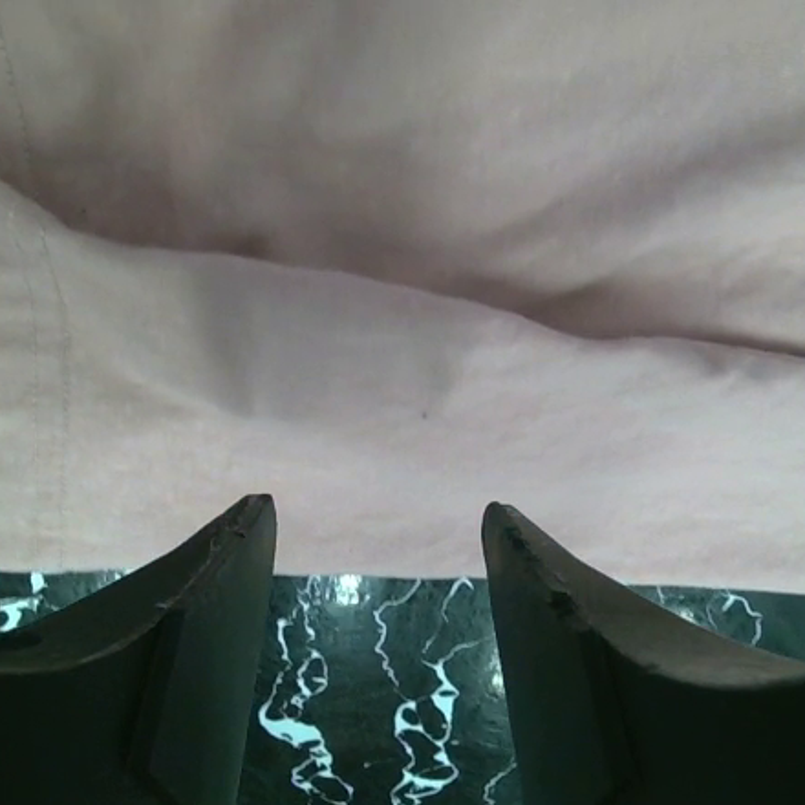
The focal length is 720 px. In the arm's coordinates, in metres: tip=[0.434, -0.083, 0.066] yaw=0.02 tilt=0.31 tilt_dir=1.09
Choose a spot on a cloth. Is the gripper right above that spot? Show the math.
Cloth: pixel (602, 257)
Going straight down, the gripper lands at: (359, 421)
Error right in the picture ≈ 0.058 m
Error up in the picture ≈ 0.040 m
Picture right, in the arm's axes = (cos(yaw), sin(yaw)) = (cos(0.02), sin(0.02)) = (1.000, 0.020)
Picture up, in the arm's axes = (-sin(yaw), cos(yaw)) = (-0.020, 1.000)
Move = error right * picture right + error up * picture up = 0.058 * (1.000, 0.020) + 0.040 * (-0.020, 1.000) = (0.057, 0.041) m
Target = tip + move = (0.434, -0.083) + (0.057, 0.041) = (0.491, -0.042) m
Distance to move = sqrt(0.057^2 + 0.041^2) = 0.070 m
Lined up (within 0.02 m)? 0.070 >= 0.02, so no
